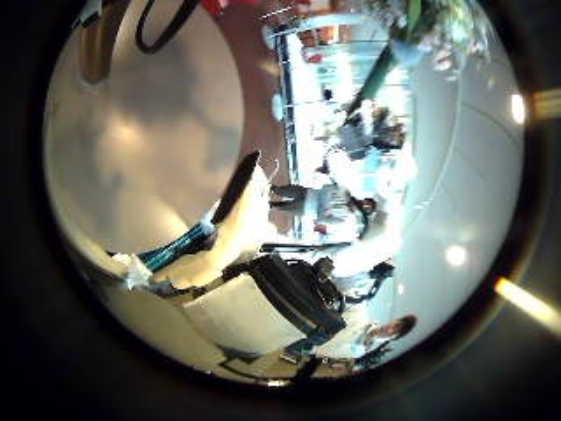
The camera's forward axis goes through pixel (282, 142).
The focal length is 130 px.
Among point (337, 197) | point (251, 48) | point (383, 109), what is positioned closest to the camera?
point (383, 109)

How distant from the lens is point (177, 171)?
0.343 metres

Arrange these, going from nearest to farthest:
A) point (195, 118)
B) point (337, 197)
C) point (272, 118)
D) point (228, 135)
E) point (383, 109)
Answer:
point (383, 109)
point (195, 118)
point (228, 135)
point (337, 197)
point (272, 118)

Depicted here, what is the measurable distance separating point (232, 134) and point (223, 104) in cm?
14.0

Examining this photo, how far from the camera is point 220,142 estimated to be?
0.519m

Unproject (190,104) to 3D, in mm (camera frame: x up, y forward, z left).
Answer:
(132, 390, 319)

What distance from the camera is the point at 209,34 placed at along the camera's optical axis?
416 millimetres

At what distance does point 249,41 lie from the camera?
1.983 metres

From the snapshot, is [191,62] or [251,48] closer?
[191,62]

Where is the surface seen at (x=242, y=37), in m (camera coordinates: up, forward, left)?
(1.753, 1.794, 0.664)

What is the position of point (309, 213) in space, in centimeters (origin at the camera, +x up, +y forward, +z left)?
(-77.6, 134.0, -29.6)

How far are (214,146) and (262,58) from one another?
2.567 m

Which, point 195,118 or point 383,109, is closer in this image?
point 383,109

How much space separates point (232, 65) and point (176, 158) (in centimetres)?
49.1

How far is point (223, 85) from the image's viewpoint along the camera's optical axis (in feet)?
1.742

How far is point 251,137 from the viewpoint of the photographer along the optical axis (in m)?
2.051

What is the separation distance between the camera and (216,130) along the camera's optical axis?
0.505 meters

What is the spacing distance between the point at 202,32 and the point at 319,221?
1.776 m

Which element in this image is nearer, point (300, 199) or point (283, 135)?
point (300, 199)

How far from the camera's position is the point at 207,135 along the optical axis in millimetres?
462

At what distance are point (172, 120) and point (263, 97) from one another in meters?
2.248

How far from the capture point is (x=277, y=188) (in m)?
1.633

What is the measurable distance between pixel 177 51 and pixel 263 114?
2125 mm
